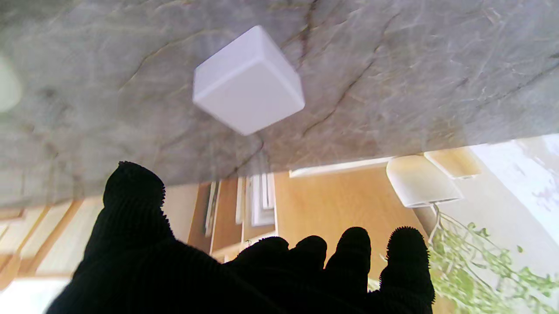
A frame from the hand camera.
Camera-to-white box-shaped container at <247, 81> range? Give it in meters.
It's roughly 0.150 m from the lens.
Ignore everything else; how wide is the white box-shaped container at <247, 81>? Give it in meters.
It measures about 0.065 m.
